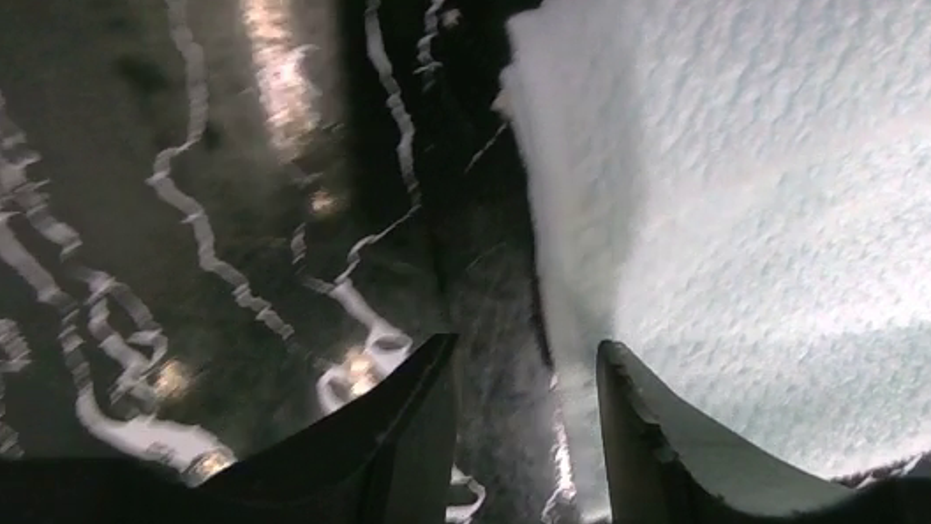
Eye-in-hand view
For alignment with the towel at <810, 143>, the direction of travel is right.
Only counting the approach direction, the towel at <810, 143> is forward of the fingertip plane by 1.1 inches.
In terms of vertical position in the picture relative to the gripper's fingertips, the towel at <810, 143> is further up.
